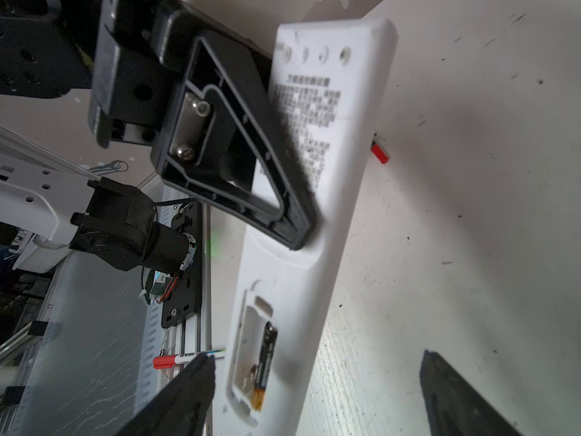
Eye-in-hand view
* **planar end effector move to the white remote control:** Right 0.6 cm, up 9.5 cm.
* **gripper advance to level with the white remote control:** 3.8 cm.
